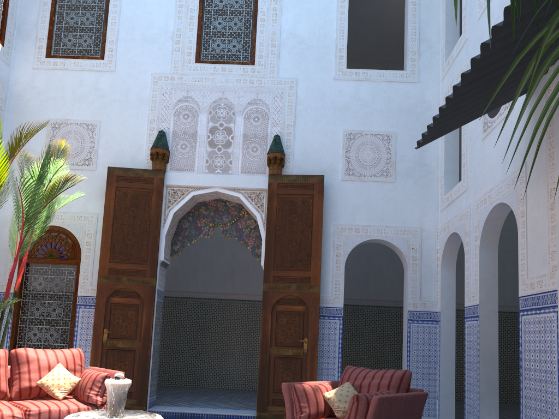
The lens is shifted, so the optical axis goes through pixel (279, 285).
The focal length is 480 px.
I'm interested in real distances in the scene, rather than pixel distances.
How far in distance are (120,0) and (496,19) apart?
12.8 feet

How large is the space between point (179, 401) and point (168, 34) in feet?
13.4

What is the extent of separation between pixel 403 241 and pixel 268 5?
117 inches

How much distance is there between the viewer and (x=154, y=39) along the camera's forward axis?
205 inches

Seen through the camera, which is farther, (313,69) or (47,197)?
(313,69)

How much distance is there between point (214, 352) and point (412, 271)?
339cm

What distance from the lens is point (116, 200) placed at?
4883 millimetres

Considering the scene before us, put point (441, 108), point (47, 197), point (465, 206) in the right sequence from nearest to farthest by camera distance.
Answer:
point (441, 108) → point (47, 197) → point (465, 206)

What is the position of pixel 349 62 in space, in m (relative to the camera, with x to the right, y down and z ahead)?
(1.10, -3.53, 7.58)

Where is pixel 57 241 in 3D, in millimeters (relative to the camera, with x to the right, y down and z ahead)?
(-2311, -454, 4979)

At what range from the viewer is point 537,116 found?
3.02m

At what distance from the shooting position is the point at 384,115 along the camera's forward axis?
5.07m

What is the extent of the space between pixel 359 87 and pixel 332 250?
1.80 metres

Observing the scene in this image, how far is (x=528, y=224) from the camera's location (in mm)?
3072

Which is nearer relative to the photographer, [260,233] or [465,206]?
[465,206]

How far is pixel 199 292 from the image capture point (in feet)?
23.6

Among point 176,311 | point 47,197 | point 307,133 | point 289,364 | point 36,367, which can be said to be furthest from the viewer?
point 176,311

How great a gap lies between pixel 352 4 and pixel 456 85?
474 centimetres

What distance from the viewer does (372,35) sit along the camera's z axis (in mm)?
6916

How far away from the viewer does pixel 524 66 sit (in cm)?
257

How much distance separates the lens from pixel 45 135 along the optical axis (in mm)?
5096

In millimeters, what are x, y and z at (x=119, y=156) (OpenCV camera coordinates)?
(-1694, -1362, 5057)
